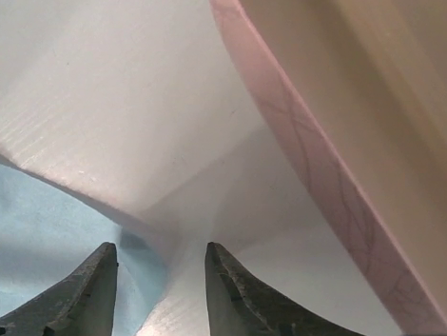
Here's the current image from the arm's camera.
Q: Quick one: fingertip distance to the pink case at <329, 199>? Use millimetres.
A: Roughly 70 mm.
